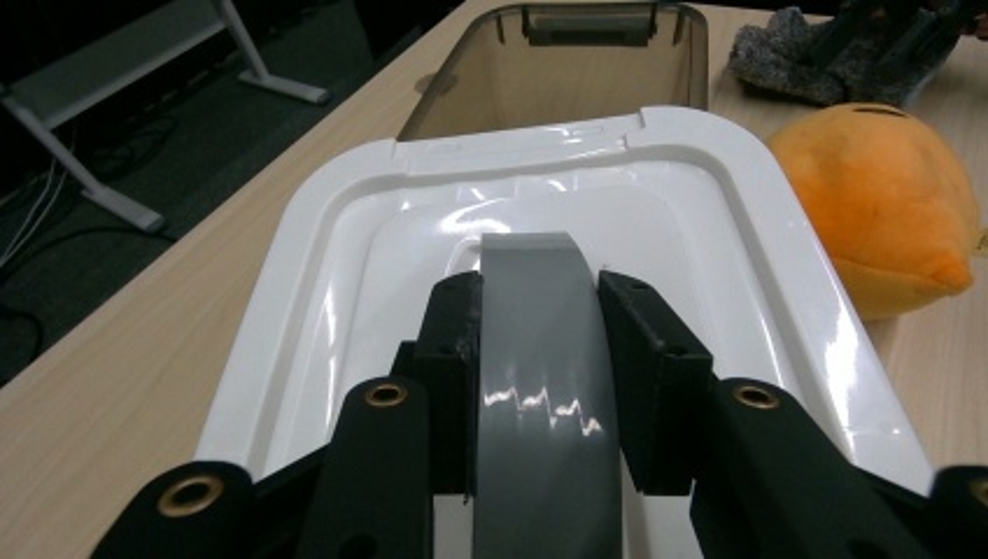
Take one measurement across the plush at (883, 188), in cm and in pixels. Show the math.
Actual span ≈ 12.2 cm
Endpoints: (839, 105), (941, 296)
Span in the image = √((941 − 839)² + (296 − 105)²) = 217 px
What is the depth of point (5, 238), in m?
1.657
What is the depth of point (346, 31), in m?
2.296
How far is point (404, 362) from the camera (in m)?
0.084
